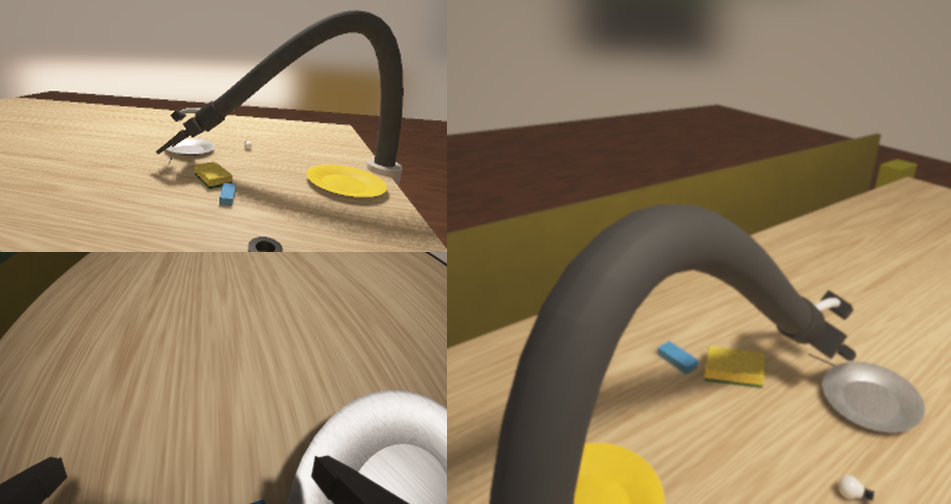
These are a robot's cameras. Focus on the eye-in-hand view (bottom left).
<question>The plate near 400,462 — how much sideways and how much up or down to line up? Tell me briefly.</question>
<answer>Shift 12.7cm right and 1.6cm down.</answer>
<question>What is the remaining forward travel for the fingers to reach the plate near 400,462? Tell me briefly.</question>
<answer>Approximately 0.5cm.</answer>
